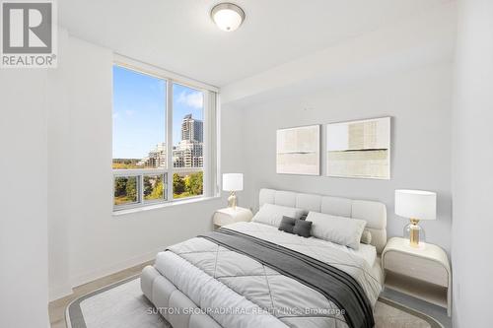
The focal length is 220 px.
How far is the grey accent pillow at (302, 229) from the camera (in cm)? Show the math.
Edges: (293, 227), (311, 229)
Actual size ~ 22.2 cm
Apparent size = sqrt((311 - 293)**2 + (229 - 227)**2) = 18 px
Depth = focal length * actual size / apparent size = 220 * 22.2 / 18 = 271.3 cm
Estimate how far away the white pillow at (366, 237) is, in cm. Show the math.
Edges: (366, 229), (366, 244)
Actual size ~ 16.9 cm
Apparent size = 244 - 229 = 15 px
Depth = focal length * actual size / apparent size = 220 * 16.9 / 15 = 247.9 cm
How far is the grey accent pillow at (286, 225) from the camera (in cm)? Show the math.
Edges: (289, 216), (285, 232)
Actual size ~ 20.6 cm
Apparent size = sqrt((289 - 285)**2 + (232 - 216)**2) = 16 px
Depth = focal length * actual size / apparent size = 220 * 20.6 / 16 = 283.2 cm
